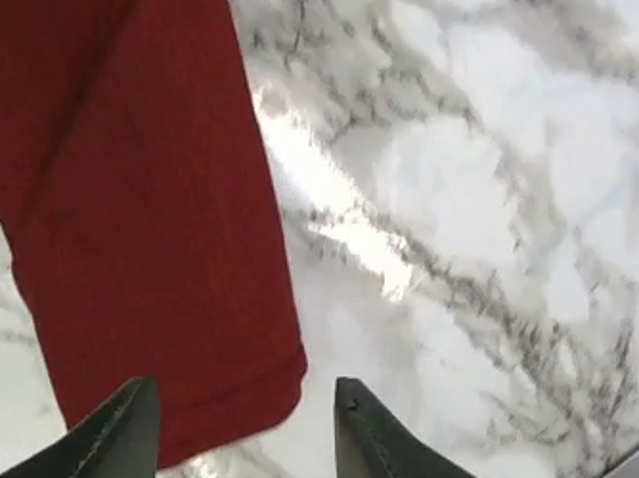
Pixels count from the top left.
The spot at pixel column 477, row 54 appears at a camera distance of 26.2 cm.
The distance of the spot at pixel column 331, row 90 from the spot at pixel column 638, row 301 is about 14.8 cm.
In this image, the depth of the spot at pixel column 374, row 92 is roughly 25.8 cm.
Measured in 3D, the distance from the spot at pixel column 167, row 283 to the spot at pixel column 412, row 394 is 11.5 cm.
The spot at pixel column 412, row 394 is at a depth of 28.8 cm.
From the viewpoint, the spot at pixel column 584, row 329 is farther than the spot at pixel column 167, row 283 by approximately 7.6 cm.
